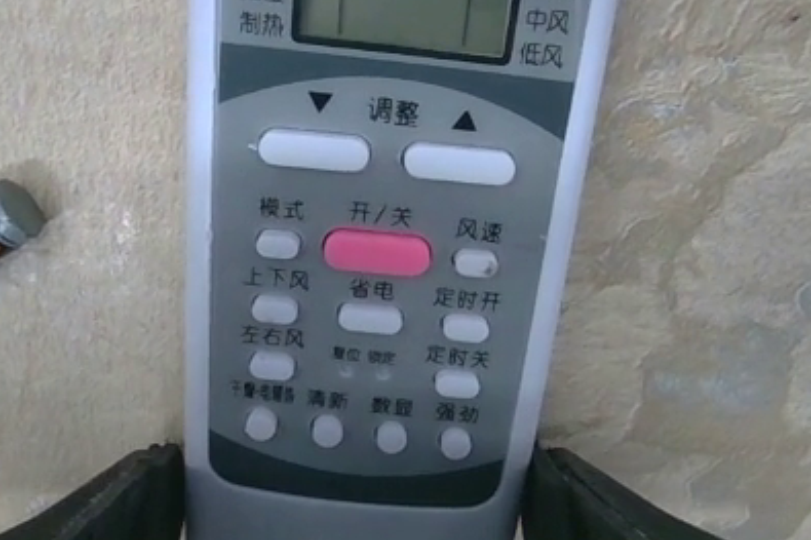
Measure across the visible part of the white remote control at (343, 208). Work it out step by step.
Actual span ≈ 5.2 cm
Opposite edges: (186, 206), (576, 213)
Apparent span = √((576 - 186)² + (213 - 206)²) = 390 px
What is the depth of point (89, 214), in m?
0.139
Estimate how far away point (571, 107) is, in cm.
11.2
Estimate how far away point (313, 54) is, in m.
0.111
